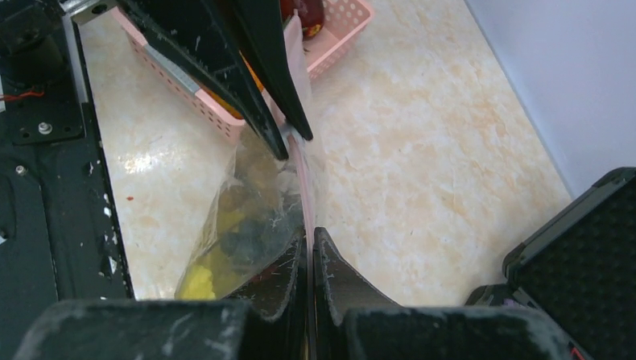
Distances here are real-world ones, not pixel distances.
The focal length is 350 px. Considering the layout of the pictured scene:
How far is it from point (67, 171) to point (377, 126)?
418 mm

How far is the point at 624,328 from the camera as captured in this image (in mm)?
450

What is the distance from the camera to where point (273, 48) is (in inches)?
4.65

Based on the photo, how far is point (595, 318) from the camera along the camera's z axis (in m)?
0.46

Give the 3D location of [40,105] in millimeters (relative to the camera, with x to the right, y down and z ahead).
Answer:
(-327, -87, 410)

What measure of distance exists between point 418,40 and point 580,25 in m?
0.26

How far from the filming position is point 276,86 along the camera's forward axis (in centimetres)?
12.8

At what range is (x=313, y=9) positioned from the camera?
0.52 metres

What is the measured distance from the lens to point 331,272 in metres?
0.09

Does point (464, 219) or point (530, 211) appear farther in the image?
point (530, 211)

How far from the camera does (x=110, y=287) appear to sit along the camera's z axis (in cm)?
37.2

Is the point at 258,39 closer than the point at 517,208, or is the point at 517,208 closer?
the point at 258,39

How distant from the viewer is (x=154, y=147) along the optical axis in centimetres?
44.1

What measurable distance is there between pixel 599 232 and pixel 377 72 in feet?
1.28

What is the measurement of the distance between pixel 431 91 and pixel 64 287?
58.9 cm

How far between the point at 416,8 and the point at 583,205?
18.17 inches

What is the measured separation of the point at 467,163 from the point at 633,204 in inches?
8.56

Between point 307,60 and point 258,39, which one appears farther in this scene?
point 307,60

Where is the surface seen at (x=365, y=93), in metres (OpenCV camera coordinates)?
(0.078, -0.139, 0.565)

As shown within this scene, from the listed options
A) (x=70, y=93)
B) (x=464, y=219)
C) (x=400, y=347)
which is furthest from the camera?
(x=464, y=219)

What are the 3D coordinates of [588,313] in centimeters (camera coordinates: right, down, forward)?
(36.4, 18.0, 45.5)

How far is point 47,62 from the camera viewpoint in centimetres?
39.6

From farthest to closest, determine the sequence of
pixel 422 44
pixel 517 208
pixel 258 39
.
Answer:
1. pixel 422 44
2. pixel 517 208
3. pixel 258 39
